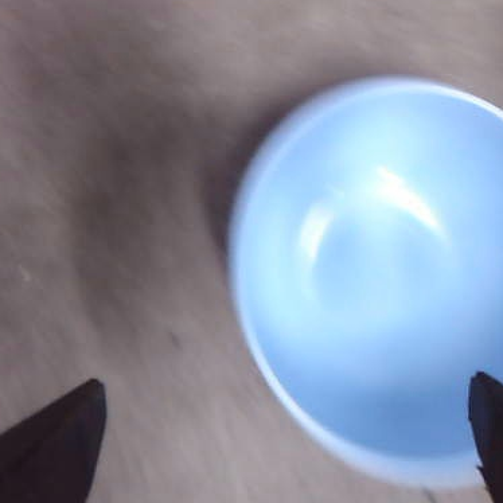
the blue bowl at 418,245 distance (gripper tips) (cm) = 15.3
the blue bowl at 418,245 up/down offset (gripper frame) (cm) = 2.1 down
